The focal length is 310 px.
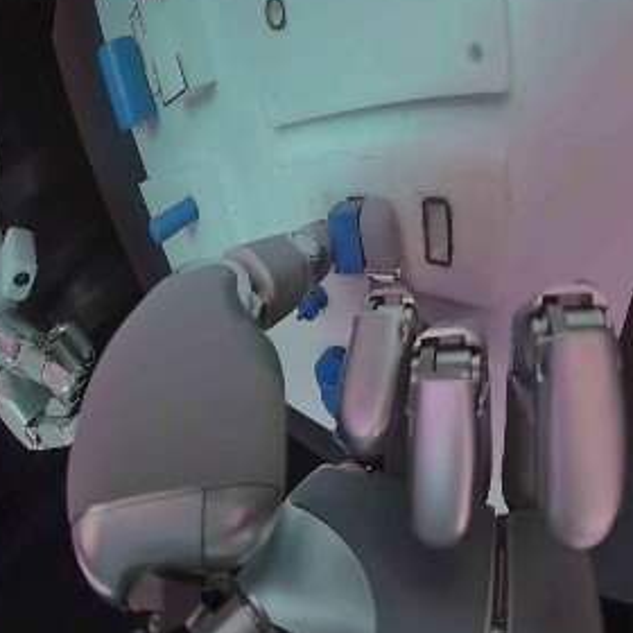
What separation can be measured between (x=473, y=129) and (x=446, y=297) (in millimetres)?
60

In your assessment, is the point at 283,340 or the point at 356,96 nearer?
the point at 356,96

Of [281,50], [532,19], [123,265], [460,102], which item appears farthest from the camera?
[123,265]

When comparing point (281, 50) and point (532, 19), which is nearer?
point (532, 19)

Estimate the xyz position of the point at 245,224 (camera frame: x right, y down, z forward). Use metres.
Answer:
(-0.051, -0.052, 0.210)

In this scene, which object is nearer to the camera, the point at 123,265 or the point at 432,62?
the point at 432,62

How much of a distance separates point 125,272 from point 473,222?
1.252 m

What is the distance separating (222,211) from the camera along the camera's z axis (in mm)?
217

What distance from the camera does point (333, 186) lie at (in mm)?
138

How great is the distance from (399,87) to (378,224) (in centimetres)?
4.5

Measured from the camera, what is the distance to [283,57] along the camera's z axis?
11.6 cm

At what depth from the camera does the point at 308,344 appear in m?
0.236

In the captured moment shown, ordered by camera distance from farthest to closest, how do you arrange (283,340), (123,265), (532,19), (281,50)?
(123,265), (283,340), (281,50), (532,19)

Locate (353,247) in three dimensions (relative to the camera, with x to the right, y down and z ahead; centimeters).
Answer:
(1.6, -2.3, 12.8)

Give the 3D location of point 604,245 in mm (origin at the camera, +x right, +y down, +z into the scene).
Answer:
(102, -19, 77)

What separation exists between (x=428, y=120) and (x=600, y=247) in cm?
7.5

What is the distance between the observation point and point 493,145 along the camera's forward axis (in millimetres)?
89

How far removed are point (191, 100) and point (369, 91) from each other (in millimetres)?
144

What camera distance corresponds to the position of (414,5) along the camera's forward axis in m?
0.076

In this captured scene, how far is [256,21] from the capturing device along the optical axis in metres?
0.114

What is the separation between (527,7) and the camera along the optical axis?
0.194ft

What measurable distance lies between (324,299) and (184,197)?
0.144 meters

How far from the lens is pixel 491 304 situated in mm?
115
